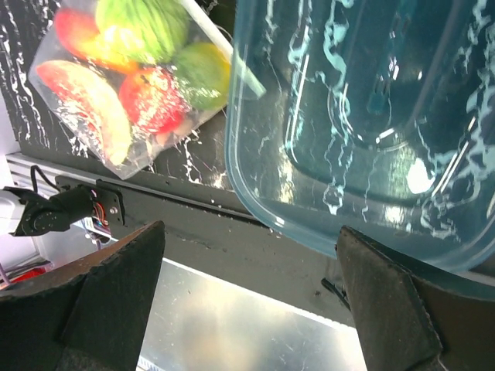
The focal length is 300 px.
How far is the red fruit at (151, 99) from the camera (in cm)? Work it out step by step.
True size ≈ 7.6 cm
Opposite edges: (137, 71), (168, 132)
Apparent size = sqrt((168 - 137)^2 + (132 - 71)^2) = 68 px
Depth = focal length * true size / apparent size = 300 * 7.6 / 68 = 33.5 cm
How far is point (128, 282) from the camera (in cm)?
10.6
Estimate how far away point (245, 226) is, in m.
0.442
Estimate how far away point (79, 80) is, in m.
0.367
